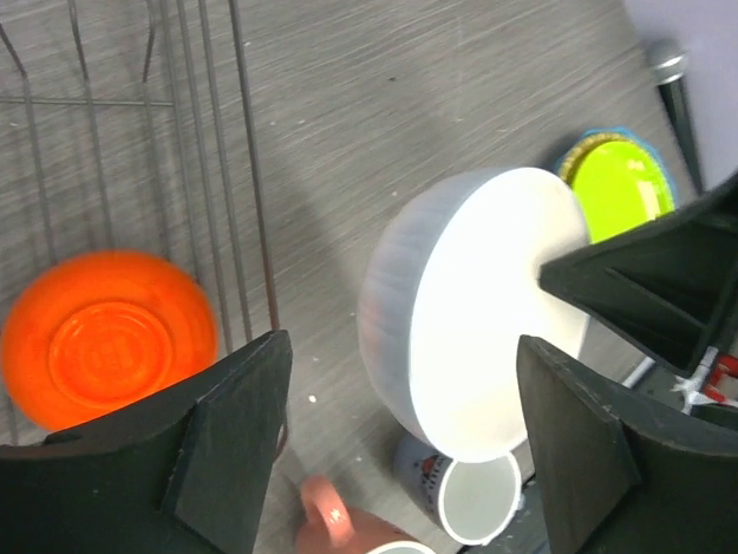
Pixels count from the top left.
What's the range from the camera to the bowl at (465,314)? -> 19.5 centimetres
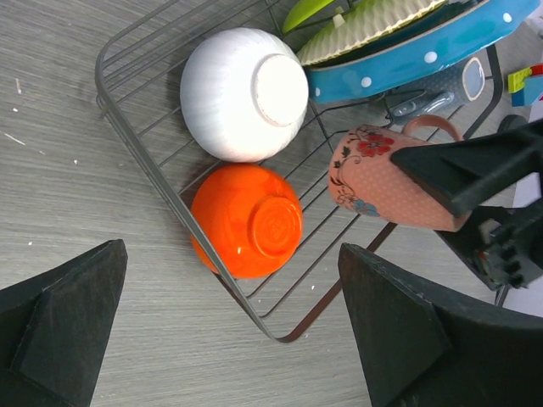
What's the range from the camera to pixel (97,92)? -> 28.8 centimetres
